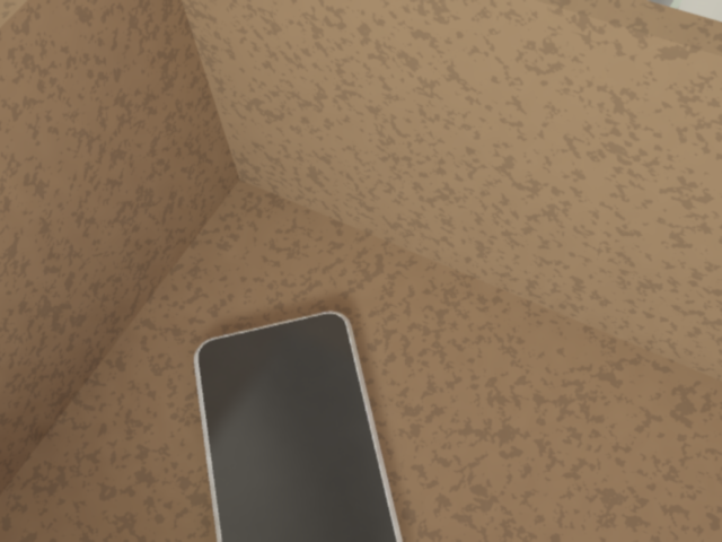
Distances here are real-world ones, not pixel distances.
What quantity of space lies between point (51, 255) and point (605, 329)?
227 mm

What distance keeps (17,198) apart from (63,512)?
13.4 cm

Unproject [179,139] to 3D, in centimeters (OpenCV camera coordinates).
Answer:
(-7.8, -5.6, 41.0)

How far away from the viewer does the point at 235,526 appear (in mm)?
369

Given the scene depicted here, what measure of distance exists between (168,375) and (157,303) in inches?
1.50

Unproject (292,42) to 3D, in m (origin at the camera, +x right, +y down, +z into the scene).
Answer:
(-0.026, -0.085, 0.359)

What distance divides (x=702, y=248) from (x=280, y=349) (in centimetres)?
17.5

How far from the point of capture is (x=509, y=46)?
0.302 meters

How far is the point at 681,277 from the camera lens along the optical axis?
35.1cm

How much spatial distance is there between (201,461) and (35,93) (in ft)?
0.530

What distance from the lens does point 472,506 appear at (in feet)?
1.225

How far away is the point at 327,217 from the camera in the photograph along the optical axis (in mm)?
453

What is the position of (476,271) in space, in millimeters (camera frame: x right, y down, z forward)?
(51, 0, 423)

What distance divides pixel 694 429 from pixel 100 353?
250mm

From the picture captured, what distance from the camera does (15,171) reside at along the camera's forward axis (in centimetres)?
32.8

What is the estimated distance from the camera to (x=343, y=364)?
0.402 m

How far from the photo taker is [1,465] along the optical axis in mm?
387

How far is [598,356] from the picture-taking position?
1.320 feet
